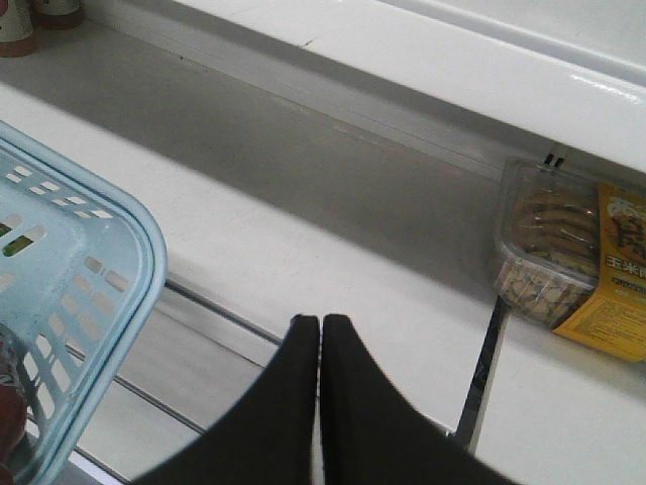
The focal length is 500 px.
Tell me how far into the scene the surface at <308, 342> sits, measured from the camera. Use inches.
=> 3.9 in
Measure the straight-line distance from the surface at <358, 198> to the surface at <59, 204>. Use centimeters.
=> 31.7 cm
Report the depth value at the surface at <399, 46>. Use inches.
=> 8.4 in
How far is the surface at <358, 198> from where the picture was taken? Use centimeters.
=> 57.5 cm
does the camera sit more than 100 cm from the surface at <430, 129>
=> No
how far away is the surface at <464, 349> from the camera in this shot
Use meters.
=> 0.444 m
